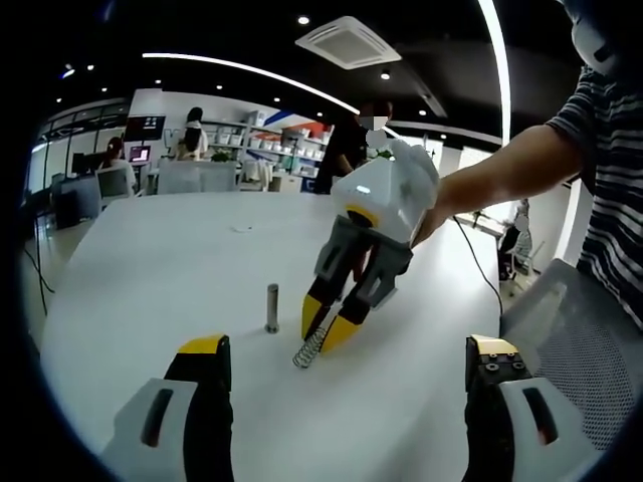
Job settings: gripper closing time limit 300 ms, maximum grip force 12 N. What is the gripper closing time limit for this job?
The gripper closing time limit is 300 ms.
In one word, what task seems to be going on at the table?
Assembly
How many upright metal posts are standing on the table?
Just one
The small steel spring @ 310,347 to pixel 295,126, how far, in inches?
Straight line: 209.8 in.
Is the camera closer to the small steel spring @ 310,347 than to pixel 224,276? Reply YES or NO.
YES.
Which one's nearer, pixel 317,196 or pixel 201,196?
It's pixel 201,196.
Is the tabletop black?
No, the tabletop is white.
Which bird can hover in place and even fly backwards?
The hummingbird
